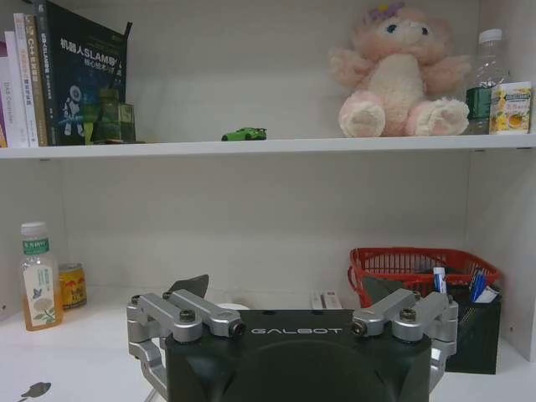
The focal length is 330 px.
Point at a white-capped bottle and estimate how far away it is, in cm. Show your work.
Location: (38, 276)
Endpoints: (32, 222), (45, 328)
Apparent size = sqrt((45 - 32)^2 + (328 - 222)^2) = 107 px
Actual size ≈ 20.7 cm
Depth = focal length * actual size / apparent size = 330 * 20.7 / 107 = 63.8 cm
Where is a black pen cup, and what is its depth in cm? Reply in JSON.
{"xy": [472, 322], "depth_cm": 47.1}
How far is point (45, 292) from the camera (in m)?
0.626
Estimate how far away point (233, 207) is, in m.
0.776
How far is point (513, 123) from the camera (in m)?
0.499
